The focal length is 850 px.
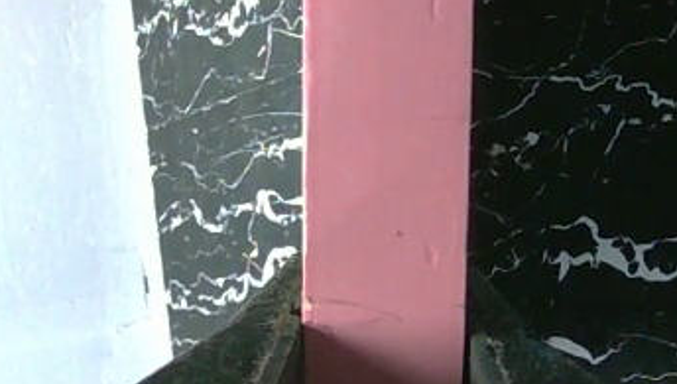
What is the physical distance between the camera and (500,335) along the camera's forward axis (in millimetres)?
105

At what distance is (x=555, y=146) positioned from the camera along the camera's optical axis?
36.4 cm

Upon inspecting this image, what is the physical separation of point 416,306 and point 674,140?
0.239m

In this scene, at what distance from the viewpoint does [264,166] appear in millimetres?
566

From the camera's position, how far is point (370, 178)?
0.107 m

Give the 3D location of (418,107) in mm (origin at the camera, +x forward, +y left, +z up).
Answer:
(105, -10, 10)

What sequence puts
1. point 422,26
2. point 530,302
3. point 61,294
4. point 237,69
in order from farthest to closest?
1. point 61,294
2. point 237,69
3. point 530,302
4. point 422,26

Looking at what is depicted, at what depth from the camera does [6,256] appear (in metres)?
0.680

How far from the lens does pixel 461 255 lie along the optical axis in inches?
4.32

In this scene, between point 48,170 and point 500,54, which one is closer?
point 500,54

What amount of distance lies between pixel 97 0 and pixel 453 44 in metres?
0.685

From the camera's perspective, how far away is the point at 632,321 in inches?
13.34

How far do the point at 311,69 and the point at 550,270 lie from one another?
28.9cm

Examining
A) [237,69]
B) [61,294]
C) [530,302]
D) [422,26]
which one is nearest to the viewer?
[422,26]

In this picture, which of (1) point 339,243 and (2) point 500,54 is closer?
(1) point 339,243

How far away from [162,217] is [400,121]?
0.621 metres

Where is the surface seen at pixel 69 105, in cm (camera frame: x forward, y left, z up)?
(71.7, 22.0, 7.2)

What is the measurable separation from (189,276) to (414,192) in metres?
0.584

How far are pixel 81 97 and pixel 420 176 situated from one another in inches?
25.97

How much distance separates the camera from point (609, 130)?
0.340 meters

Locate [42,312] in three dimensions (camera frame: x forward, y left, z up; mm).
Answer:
(691, 232, -95)

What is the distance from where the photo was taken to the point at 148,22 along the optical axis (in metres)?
0.697

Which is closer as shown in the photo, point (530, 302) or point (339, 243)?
point (339, 243)
